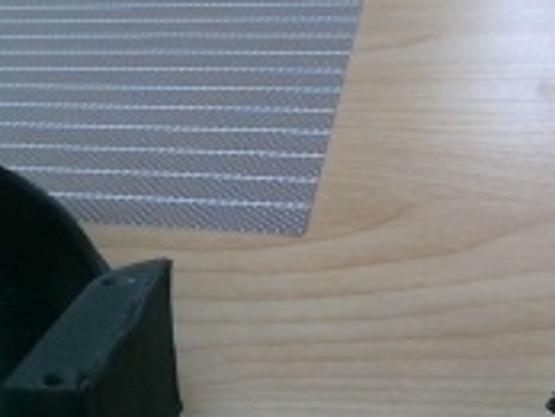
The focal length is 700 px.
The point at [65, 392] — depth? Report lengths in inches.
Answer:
3 in
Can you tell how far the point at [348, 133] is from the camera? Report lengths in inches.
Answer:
10 in
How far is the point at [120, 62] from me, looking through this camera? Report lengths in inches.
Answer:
12 in
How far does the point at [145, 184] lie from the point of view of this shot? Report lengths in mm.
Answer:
259 mm
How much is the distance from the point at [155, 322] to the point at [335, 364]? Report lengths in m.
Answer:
0.11 m
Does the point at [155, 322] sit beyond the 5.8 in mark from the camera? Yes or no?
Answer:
no
